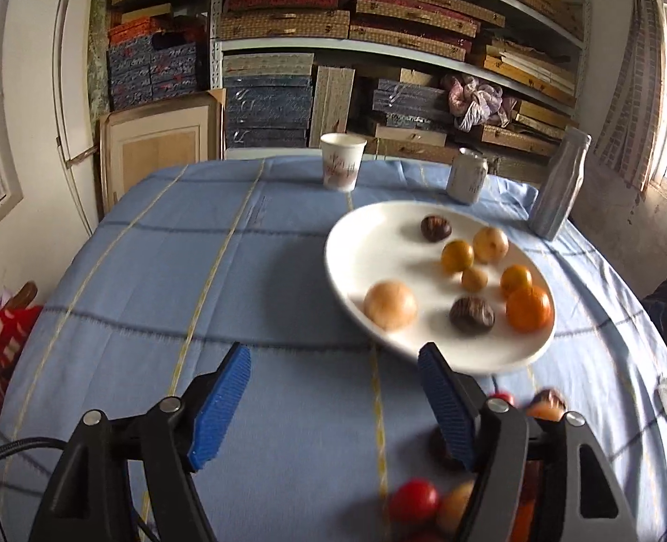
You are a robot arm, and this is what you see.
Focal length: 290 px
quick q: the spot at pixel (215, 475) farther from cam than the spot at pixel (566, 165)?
no
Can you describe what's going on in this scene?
A two-fingered gripper with blue pads reaches over a table covered in a blue cloth with yellow lines. A white plate of round, fruit-like items sits on the table, with a cup, a can and a bottle behind it and more round items near the gripper. Shelves in the background are packed with boxes and cases.
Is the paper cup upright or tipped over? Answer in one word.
Upright
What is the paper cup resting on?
The paper cup is on the table with the blue cloth.
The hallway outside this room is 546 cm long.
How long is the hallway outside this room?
The hallway outside this room is 546 cm long.
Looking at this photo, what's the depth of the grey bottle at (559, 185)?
approx. 36.6 cm
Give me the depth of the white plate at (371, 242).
approx. 33.0 cm
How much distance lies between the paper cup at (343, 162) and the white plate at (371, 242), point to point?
approx. 16.6 cm
